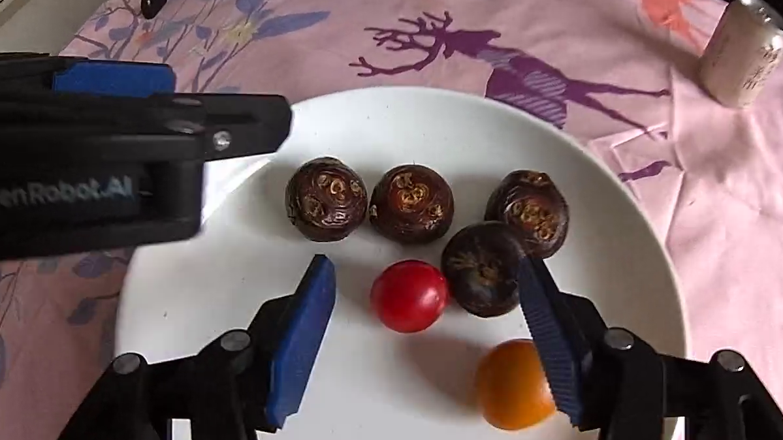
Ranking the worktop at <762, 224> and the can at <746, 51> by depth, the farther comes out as the can.
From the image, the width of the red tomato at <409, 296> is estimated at 3.1 cm.
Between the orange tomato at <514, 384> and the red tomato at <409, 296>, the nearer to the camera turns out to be the orange tomato.
